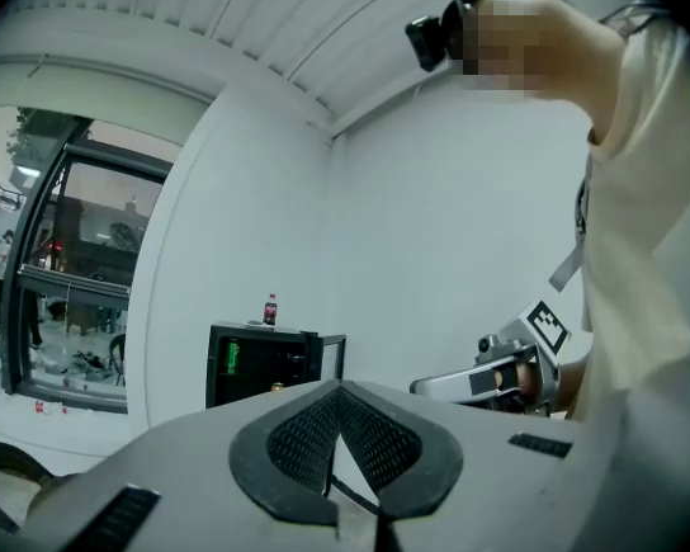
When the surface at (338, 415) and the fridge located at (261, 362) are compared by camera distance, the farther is the fridge located at (261, 362).
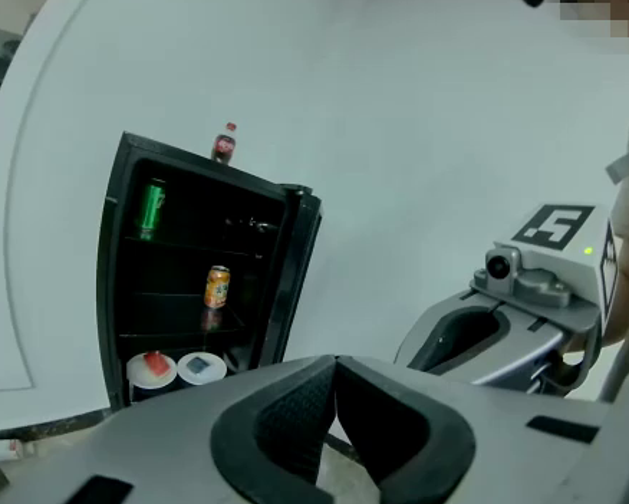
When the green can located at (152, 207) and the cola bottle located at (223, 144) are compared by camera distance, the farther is the cola bottle.
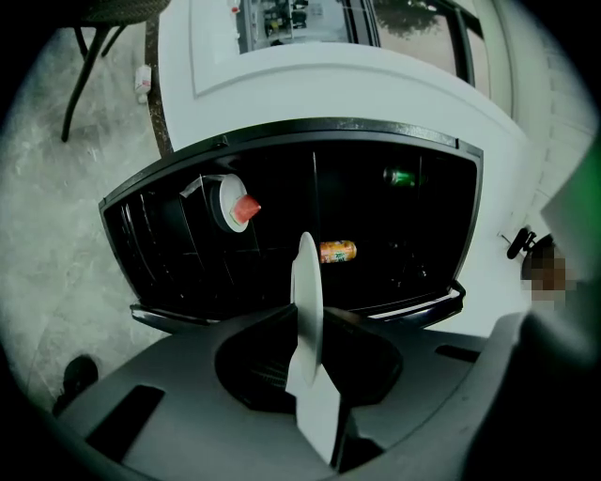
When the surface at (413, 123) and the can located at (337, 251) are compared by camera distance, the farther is the can located at (337, 251).
